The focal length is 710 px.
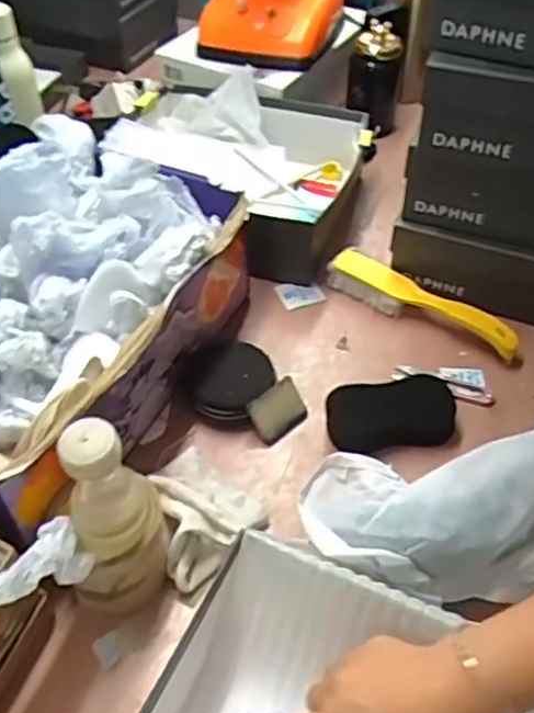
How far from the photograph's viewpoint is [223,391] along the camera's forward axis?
0.698 m

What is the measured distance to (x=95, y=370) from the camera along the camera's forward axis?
0.574m

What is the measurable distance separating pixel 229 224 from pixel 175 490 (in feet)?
0.870

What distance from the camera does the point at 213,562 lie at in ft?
1.973

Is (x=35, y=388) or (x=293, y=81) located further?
(x=293, y=81)

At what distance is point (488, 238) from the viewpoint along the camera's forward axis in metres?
0.746

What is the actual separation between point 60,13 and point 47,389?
0.792 meters

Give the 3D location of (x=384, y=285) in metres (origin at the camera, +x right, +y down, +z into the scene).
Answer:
(0.133, -0.080, 0.795)

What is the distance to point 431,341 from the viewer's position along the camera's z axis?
777 mm

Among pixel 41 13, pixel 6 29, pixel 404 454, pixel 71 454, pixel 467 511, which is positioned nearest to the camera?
pixel 71 454

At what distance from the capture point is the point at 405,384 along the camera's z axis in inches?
27.93

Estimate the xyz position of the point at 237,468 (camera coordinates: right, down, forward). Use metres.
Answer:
(-0.028, 0.107, 0.679)

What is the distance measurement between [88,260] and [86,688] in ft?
1.158

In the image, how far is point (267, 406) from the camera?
27.19 inches

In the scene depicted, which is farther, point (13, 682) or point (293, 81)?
point (293, 81)

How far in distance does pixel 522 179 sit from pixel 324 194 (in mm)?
326

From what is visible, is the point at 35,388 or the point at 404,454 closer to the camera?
the point at 35,388

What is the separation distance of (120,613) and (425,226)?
494 millimetres

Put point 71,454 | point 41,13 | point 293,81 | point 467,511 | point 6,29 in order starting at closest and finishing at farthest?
1. point 71,454
2. point 467,511
3. point 6,29
4. point 293,81
5. point 41,13

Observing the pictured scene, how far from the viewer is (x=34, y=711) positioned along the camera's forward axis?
542 millimetres

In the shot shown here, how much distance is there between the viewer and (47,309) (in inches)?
24.10

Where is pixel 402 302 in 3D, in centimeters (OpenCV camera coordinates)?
(15.1, -6.1, 78.4)

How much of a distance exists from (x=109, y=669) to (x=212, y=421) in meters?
0.237
